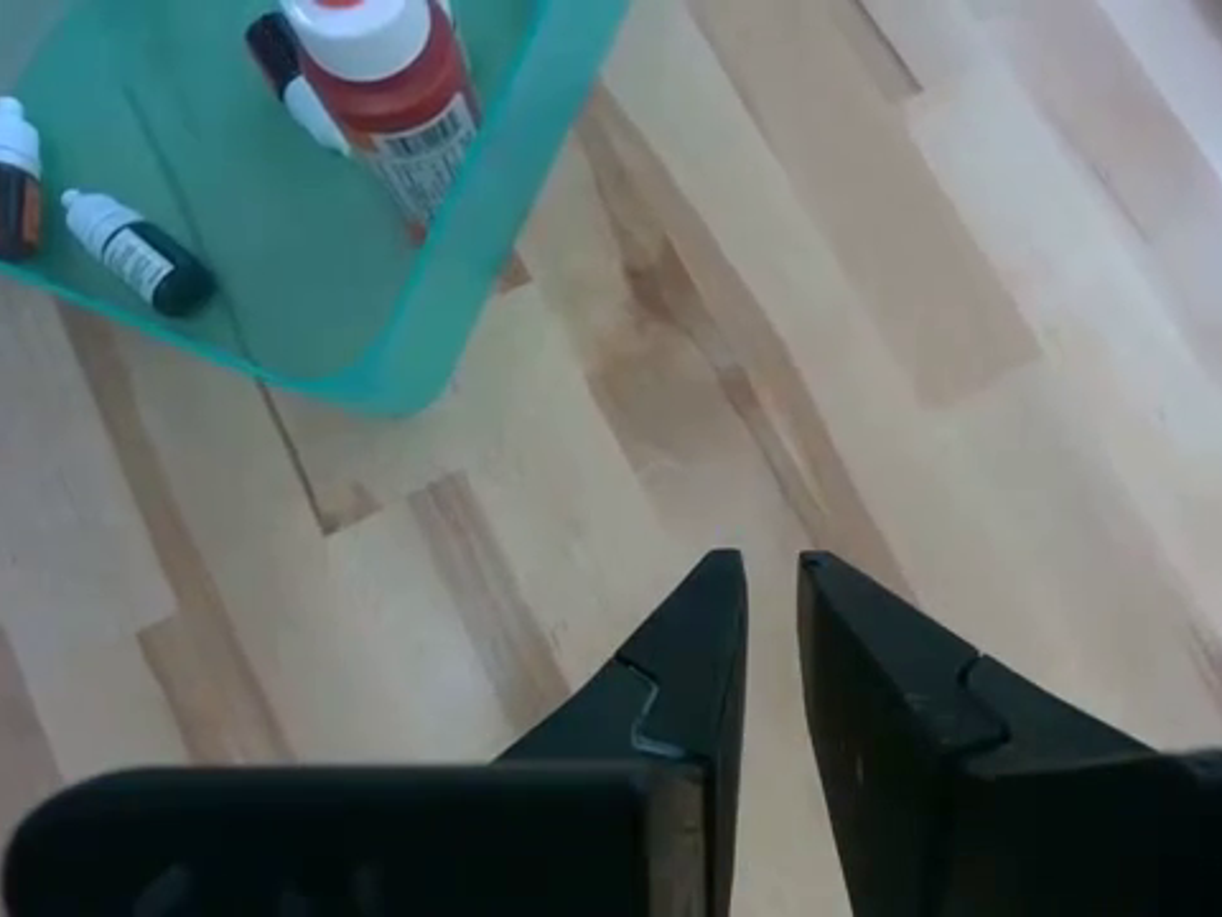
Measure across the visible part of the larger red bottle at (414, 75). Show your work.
True span ≈ 3.3 cm
Edge pixels: (341, 126), (459, 45)
Apparent span = √((459 − 341)² + (126 − 45)²) = 143 px
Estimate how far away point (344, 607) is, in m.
0.236
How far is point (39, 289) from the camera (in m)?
0.249
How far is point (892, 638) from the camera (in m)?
0.082
